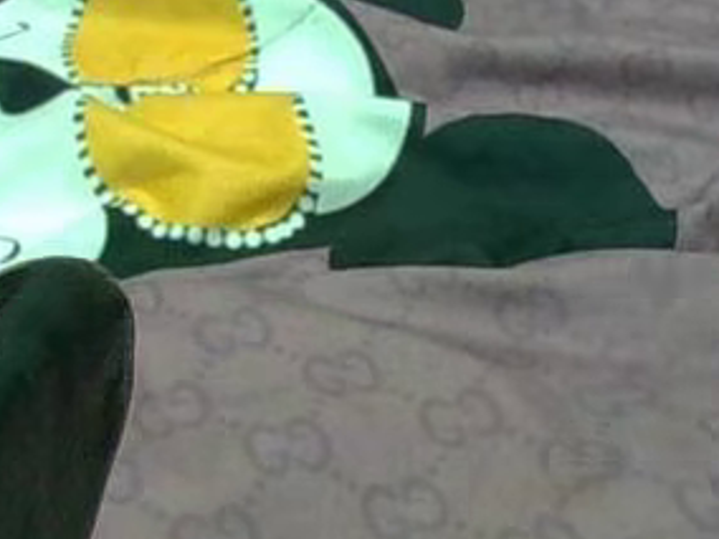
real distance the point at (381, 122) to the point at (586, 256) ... 3.3 inches
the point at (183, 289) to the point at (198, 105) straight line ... 3.4 inches
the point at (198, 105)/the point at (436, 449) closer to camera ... the point at (436, 449)
